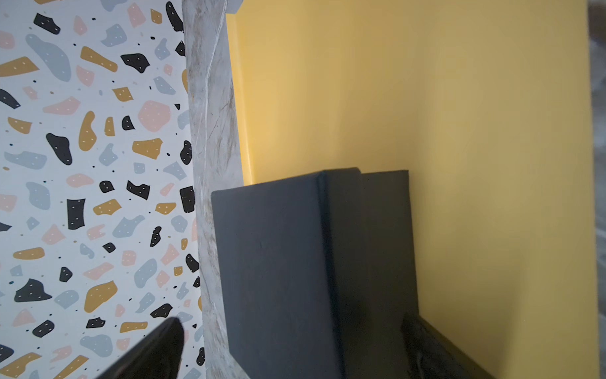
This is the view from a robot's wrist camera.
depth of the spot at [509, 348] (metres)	0.105
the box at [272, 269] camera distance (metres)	0.111
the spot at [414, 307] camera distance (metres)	0.124
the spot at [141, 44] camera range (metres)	0.426
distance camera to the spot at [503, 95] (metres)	0.104
